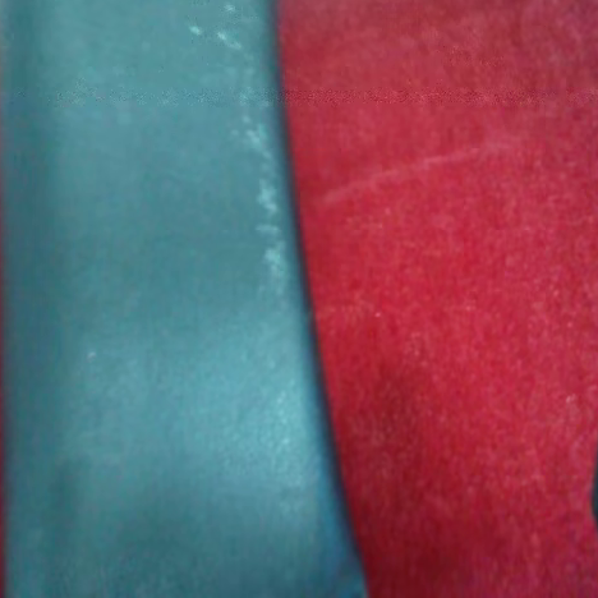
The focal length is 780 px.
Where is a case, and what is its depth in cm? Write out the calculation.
Location: (147, 304)
Edges: (2, 294), (304, 289)
Apparent span = √((304 − 2)² + (294 − 289)²) = 302 px
True span ≈ 6.5 cm
Depth = focal length × true span ÷ apparent span = 780 × 6.5 ÷ 302 = 16.8 cm
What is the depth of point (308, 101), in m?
0.21
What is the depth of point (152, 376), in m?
0.16
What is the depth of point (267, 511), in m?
0.15
